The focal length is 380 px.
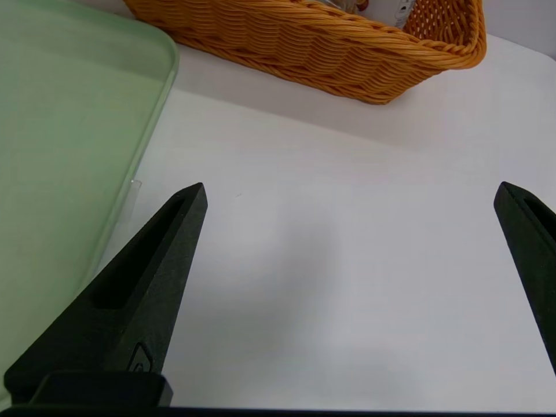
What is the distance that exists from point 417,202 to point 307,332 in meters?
0.134

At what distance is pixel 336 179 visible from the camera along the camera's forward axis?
0.279m

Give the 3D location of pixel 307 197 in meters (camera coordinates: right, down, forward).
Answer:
(0.022, -0.008, 0.268)

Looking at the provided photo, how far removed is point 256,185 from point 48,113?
0.142 m

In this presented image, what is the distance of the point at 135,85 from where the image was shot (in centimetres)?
28.2

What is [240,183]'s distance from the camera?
263mm

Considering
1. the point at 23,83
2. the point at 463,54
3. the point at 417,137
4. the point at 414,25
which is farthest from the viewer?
the point at 414,25

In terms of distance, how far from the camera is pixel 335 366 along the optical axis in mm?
218

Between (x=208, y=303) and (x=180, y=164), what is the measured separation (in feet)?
0.317

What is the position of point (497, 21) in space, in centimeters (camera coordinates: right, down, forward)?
(24.8, -21.2, 39.9)

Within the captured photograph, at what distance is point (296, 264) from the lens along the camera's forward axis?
243mm

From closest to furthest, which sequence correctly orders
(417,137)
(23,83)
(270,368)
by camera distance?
(270,368) → (23,83) → (417,137)

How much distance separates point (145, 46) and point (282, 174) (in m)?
0.145

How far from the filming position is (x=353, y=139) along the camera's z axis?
300 mm

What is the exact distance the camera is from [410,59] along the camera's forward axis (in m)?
0.244

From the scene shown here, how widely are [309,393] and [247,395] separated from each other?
3.5 cm

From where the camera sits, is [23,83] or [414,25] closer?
[23,83]

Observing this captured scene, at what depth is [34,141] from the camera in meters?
0.249

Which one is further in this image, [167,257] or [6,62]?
[6,62]

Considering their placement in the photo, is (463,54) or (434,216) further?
(434,216)

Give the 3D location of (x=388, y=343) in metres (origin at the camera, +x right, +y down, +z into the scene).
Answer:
(0.069, 0.085, 0.229)

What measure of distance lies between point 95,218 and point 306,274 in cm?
13.1

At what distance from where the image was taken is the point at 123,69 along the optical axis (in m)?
0.287
